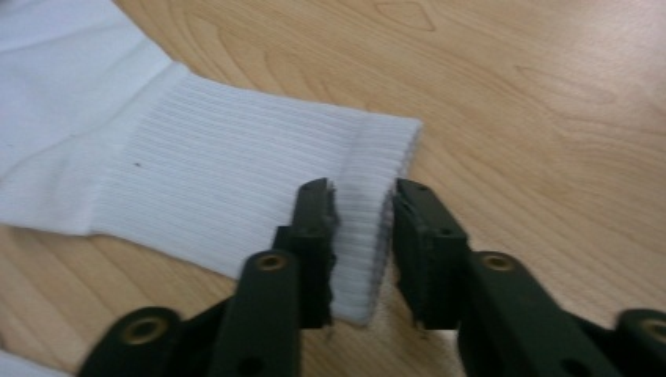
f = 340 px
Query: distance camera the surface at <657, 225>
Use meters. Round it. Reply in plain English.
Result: The depth of the surface at <657, 225> is 0.11 meters.
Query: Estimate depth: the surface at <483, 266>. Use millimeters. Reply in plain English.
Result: The estimated depth of the surface at <483, 266> from the camera is 67 millimeters.
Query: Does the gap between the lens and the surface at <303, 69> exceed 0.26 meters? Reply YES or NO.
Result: NO
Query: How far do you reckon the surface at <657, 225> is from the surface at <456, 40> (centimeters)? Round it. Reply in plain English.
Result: Between the surface at <657, 225> and the surface at <456, 40>, the distance is 10 centimeters.
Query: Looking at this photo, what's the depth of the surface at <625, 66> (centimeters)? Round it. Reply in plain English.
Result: The distance from the camera to the surface at <625, 66> is 13 centimeters.
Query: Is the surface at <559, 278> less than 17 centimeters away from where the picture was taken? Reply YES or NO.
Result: YES
